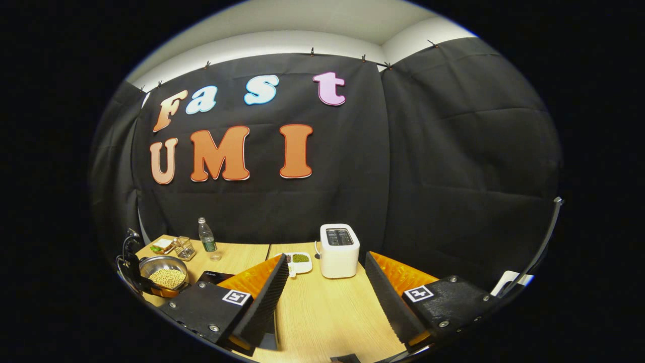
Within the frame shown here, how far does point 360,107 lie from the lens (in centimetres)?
86.7

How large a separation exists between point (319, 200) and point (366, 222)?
343 mm

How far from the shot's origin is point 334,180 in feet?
2.91

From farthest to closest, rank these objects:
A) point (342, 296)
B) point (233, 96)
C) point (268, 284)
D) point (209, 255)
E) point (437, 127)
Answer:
point (233, 96) > point (437, 127) > point (209, 255) > point (342, 296) > point (268, 284)

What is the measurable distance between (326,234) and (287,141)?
0.56 meters

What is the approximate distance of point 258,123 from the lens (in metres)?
0.74

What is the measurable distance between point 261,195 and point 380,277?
79.9 centimetres

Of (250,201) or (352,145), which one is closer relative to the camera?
(250,201)

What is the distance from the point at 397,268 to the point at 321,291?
44.6cm

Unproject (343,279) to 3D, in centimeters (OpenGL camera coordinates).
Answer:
(7.0, -37.7, -47.7)

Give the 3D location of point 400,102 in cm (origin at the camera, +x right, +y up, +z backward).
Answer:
(48.2, 58.9, -79.9)

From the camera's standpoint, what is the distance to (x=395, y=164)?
90.1 cm

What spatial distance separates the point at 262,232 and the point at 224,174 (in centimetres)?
41.6

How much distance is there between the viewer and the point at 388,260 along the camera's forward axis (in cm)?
12.1

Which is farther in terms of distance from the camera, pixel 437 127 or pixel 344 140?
pixel 344 140

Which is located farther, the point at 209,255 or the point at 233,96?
the point at 233,96

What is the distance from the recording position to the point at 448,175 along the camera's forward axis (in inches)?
22.94

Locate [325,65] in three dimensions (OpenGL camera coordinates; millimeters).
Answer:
(11, 881, -774)

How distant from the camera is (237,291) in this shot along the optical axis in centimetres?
6.8

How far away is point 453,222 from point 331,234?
1.870ft

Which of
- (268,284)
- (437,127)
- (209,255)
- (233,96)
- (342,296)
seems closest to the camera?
(268,284)

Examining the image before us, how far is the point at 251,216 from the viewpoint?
2.640ft

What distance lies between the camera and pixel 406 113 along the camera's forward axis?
774 millimetres
